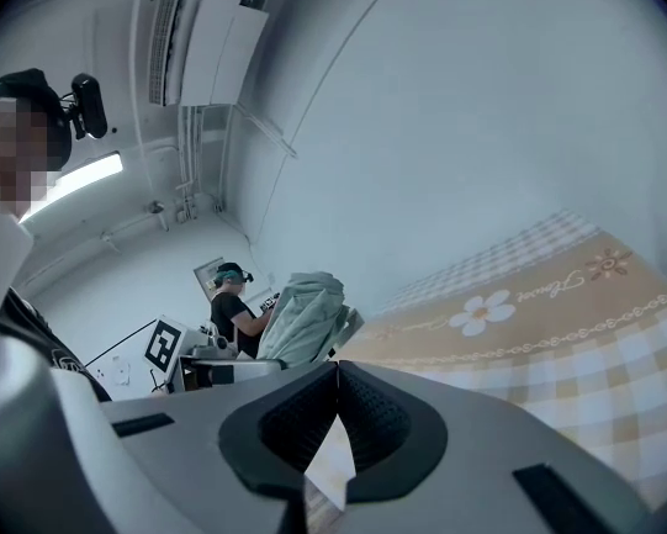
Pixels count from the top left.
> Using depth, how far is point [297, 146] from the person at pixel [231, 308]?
approx 1.29 m
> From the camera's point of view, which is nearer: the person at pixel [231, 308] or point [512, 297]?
It looks like point [512, 297] is nearer.
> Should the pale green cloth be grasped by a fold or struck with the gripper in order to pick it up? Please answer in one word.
Fold
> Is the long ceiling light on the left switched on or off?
The ceiling light is switched on.
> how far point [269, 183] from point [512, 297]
roughly 2.01 m
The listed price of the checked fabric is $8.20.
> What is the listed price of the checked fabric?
The listed price of the checked fabric is $8.20.
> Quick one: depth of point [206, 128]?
Approximately 1.60 m.
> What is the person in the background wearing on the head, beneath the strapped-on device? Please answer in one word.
Cap
